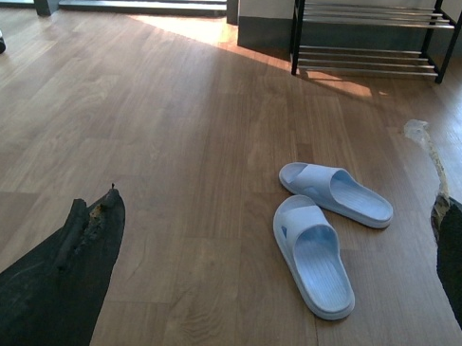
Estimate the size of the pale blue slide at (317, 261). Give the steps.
Real span: about 23.1 cm
Endpoints: (288, 198), (343, 317)
Apparent span = sqrt((343 - 288)^2 + (317 - 198)^2) = 131 px
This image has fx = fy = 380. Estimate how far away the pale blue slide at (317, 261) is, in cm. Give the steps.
Distance = focal length * real span / apparent span = 380 * 23.1 / 131 = 67.0 cm
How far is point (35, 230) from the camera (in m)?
0.714
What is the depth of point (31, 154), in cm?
91.5
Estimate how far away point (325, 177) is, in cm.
76.7
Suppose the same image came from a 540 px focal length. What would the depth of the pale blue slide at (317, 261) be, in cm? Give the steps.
Distance = focal length * real span / apparent span = 540 * 23.1 / 131 = 95.2 cm
